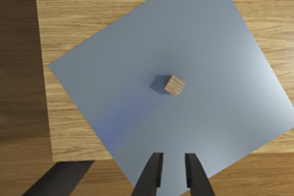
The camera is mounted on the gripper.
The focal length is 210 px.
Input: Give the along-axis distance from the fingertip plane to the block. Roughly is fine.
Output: 288 millimetres forward.
